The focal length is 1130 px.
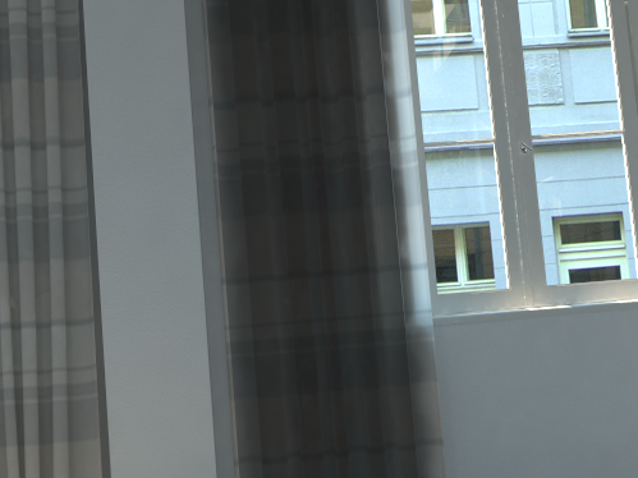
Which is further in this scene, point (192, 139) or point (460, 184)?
point (460, 184)

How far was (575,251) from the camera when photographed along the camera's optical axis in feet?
14.8

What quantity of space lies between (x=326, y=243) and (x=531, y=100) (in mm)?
1067

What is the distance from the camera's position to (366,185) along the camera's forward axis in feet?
14.3

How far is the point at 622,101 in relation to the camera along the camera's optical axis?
4.57 meters

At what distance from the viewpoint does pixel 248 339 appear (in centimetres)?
427

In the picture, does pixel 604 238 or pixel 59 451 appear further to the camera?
pixel 604 238

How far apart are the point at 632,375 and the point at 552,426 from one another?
1.22ft

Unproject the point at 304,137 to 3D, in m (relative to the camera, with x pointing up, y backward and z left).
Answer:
(0.39, -4.33, 0.05)

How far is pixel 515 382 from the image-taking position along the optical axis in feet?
14.3

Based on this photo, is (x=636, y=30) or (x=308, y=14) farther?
(x=636, y=30)

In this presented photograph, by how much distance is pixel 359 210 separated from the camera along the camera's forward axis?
166 inches

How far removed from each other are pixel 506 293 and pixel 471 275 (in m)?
0.16

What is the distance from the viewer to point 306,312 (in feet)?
13.7

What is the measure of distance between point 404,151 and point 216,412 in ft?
4.00

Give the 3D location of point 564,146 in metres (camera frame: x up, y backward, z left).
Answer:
(0.37, -4.55, -0.99)

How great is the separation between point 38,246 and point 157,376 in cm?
66

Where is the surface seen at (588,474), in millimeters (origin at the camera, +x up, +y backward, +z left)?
(-899, -4349, -1030)

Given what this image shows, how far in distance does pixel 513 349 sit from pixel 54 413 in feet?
5.65

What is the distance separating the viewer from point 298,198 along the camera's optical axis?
4.21 metres

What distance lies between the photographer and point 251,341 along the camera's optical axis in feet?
14.0
